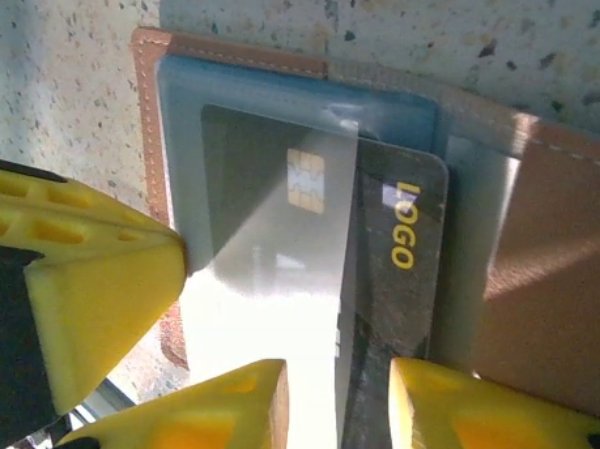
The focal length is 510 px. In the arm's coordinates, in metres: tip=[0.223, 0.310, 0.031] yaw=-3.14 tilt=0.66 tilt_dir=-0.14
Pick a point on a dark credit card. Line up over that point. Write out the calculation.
Dark credit card: at (400, 269)
Where the gripper would land: (356, 367)
Offset right in the image ~ 0.008 m
Offset up in the image ~ 0.024 m
Image right, in the arm's axes = (cos(yaw), sin(yaw)) = (cos(-3.14), sin(-3.14)) = (-1.000, -0.002)
Image up, in the arm's axes = (-sin(yaw), cos(yaw)) = (0.002, -1.000)
Move = offset right * image right + offset up * image up = 0.008 * (-1.000, -0.002) + 0.024 * (0.002, -1.000) = (-0.008, -0.024) m
Goal = tip + move = (0.223, 0.310) + (-0.008, -0.024) = (0.215, 0.286) m
Distance to move = sqrt((-0.008)**2 + (-0.024)**2) = 0.025 m
Lined up before moving (within 0.02 m)? 0.025 >= 0.02, so no
